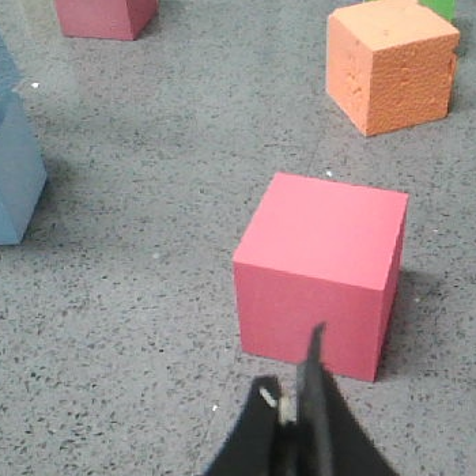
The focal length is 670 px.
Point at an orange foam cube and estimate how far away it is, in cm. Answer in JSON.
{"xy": [392, 60], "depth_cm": 39.9}
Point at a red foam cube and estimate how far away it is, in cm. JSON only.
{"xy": [317, 255], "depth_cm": 26.7}
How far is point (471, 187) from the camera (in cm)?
39.0
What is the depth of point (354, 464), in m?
0.08
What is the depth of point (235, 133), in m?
0.44
